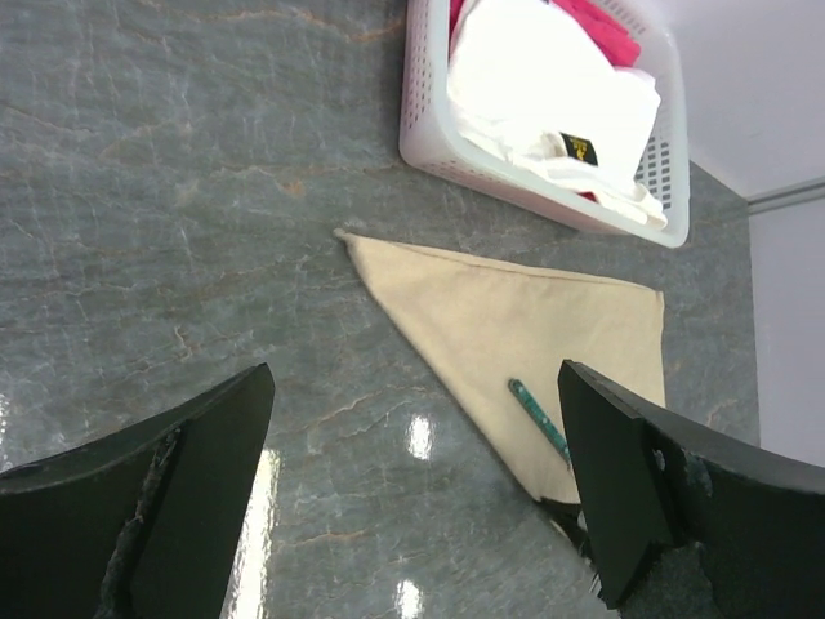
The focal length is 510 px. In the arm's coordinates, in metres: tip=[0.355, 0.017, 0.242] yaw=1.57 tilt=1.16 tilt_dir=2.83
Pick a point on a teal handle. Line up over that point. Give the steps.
Teal handle: at (529, 402)
Spot straight below the gripper: (219, 392)
Offset right in the picture ≈ 0.292 m
Offset up in the picture ≈ -0.008 m
Picture right, in the arm's axes = (cos(yaw), sin(yaw)) = (cos(1.57), sin(1.57)) = (0.001, 1.000)
Picture up, in the arm's axes = (-sin(yaw), cos(yaw)) = (-1.000, 0.001)
Move = offset right × picture right + offset up × picture up = 0.292 × (0.001, 1.000) + (-0.008) × (-1.000, 0.001) = (0.008, 0.292) m
Target = tip + move = (0.355, 0.017) + (0.008, 0.292) = (0.363, 0.309) m
Distance to move = √(0.008² + 0.292²) = 0.292 m
Lined up before the move (within 0.02 m)? 0.292 ≥ 0.02, so no
